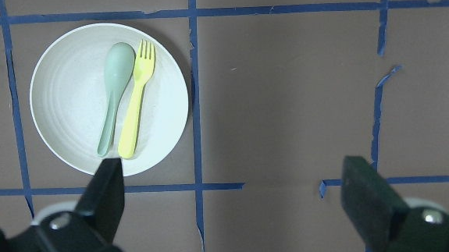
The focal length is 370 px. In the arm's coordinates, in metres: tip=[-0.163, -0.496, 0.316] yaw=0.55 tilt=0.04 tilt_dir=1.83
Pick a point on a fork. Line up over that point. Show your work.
Fork: pixel (146, 55)
Going straight down, the gripper lands at: (217, 66)
Offset right in the picture: about -0.089 m
Offset up in the picture: about 0.018 m
Picture right, in the arm's axes = (cos(yaw), sin(yaw)) = (cos(0.55), sin(0.55)) = (0.853, 0.523)
Picture up, in the arm's axes = (-sin(yaw), cos(yaw)) = (-0.523, 0.853)
Move = offset right * picture right + offset up * picture up = -0.089 * (0.853, 0.523) + 0.018 * (-0.523, 0.853) = (-0.085, -0.031) m
Goal = tip + move = (-0.163, -0.496) + (-0.085, -0.031) = (-0.248, -0.527) m
Distance to move = sqrt((-0.085)^2 + (-0.031)^2) = 0.090 m
Already lined up (within 0.02 m)? 0.090 >= 0.02, so no
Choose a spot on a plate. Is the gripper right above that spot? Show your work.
Plate: pixel (68, 101)
Going straight down, the gripper lands at: (217, 66)
Offset right in the picture: about -0.197 m
Offset up in the picture: about -0.044 m
Picture right, in the arm's axes = (cos(yaw), sin(yaw)) = (cos(0.55), sin(0.55)) = (0.853, 0.523)
Picture up, in the arm's axes = (-sin(yaw), cos(yaw)) = (-0.523, 0.853)
Move = offset right * picture right + offset up * picture up = -0.197 * (0.853, 0.523) + (-0.044) * (-0.523, 0.853) = (-0.145, -0.141) m
Goal = tip + move = (-0.163, -0.496) + (-0.145, -0.141) = (-0.308, -0.637) m
Distance to move = sqrt((-0.145)^2 + (-0.141)^2) = 0.202 m
Lined up (within 0.02 m)? 0.202 >= 0.02, so no
